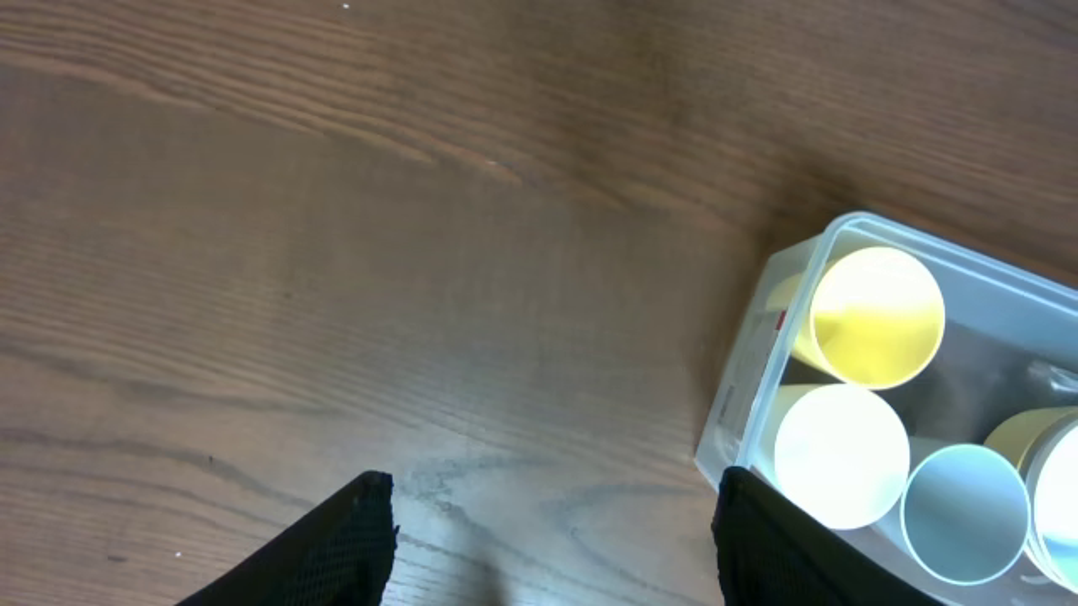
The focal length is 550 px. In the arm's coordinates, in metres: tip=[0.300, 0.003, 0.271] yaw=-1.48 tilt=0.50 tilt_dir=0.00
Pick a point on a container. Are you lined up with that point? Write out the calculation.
Container: pixel (1013, 310)
Where the gripper would land: (518, 370)
Offset right in the image ≈ 0.302 m
Offset up in the image ≈ 0.045 m
Image right, in the arm's axes = (cos(yaw), sin(yaw)) = (cos(-1.48), sin(-1.48)) = (0.091, -0.996)
Image up, in the arm's axes = (-sin(yaw), cos(yaw)) = (0.996, 0.091)
Move = offset right × image right + offset up × image up = 0.302 × (0.091, -0.996) + 0.045 × (0.996, 0.091) = (0.072, -0.297) m
New position = tip + move = (0.300, 0.003) + (0.072, -0.297) = (0.372, -0.294) m
Length of the move = √(0.072² + (-0.297)²) = 0.306 m
Lined up (within 0.02 m)? 0.306 ≥ 0.02, so no
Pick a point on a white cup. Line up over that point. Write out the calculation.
White cup: pixel (832, 462)
Where the gripper would land: (518, 370)
Offset right in the image ≈ 0.170 m
Offset up in the image ≈ -0.041 m
Image right, in the arm's axes = (cos(yaw), sin(yaw)) = (cos(-1.48), sin(-1.48)) = (0.091, -0.996)
Image up, in the arm's axes = (-sin(yaw), cos(yaw)) = (0.996, 0.091)
Move = offset right × image right + offset up × image up = 0.170 × (0.091, -0.996) + (-0.041) × (0.996, 0.091) = (-0.025, -0.173) m
New position = tip + move = (0.300, 0.003) + (-0.025, -0.173) = (0.275, -0.170) m
Length of the move = √((-0.025)² + (-0.173)²) = 0.175 m
Lined up already (within 0.02 m)? 0.175 ≥ 0.02, so no
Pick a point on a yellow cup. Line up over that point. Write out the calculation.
Yellow cup: pixel (869, 335)
Where the gripper would land: (518, 370)
Offset right in the image ≈ 0.207 m
Offset up in the image ≈ 0.028 m
Image right, in the arm's axes = (cos(yaw), sin(yaw)) = (cos(-1.48), sin(-1.48)) = (0.091, -0.996)
Image up, in the arm's axes = (-sin(yaw), cos(yaw)) = (0.996, 0.091)
Move = offset right × image right + offset up × image up = 0.207 × (0.091, -0.996) + 0.028 × (0.996, 0.091) = (0.047, -0.204) m
New position = tip + move = (0.300, 0.003) + (0.047, -0.204) = (0.347, -0.201) m
Length of the move = √(0.047² + (-0.204)²) = 0.209 m
Lined up already (within 0.02 m)? 0.209 ≥ 0.02, so no
